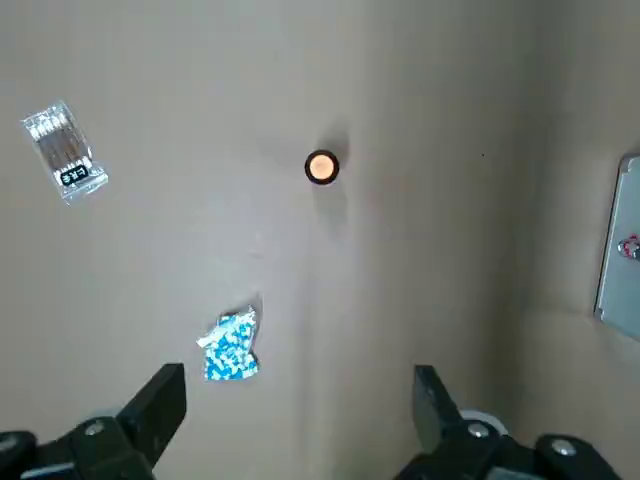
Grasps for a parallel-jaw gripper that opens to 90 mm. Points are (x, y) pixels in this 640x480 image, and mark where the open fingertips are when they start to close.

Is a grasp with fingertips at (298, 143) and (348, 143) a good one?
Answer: No

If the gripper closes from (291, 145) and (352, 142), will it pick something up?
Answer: No

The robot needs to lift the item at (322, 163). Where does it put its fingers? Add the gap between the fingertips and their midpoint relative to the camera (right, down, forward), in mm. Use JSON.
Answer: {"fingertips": [[297, 167], [345, 166]], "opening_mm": 63, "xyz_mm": [0, -102, 508]}

